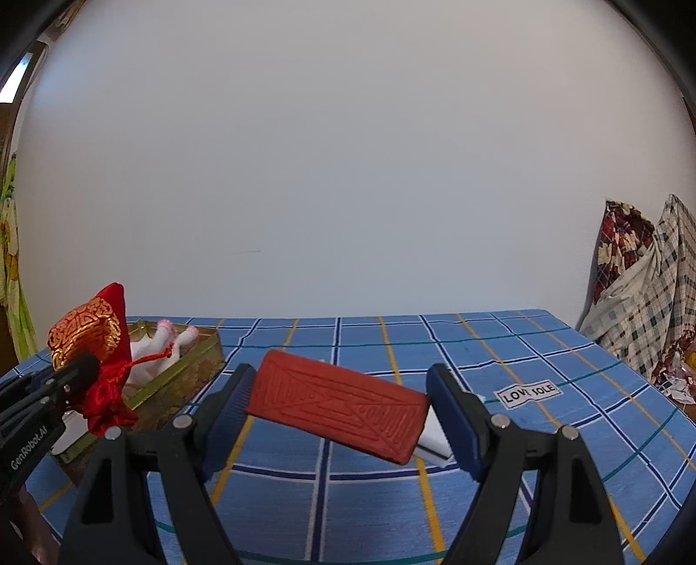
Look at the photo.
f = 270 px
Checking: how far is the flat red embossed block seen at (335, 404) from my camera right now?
3.7 inches
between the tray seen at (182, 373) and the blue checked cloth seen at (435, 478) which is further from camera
The tray
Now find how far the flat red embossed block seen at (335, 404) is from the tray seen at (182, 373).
9.3 inches
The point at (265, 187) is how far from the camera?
17.5 inches
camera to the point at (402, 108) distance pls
15.0 inches
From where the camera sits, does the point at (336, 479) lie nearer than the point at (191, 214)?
Yep
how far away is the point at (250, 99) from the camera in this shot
15.3 inches
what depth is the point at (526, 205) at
16.4 inches
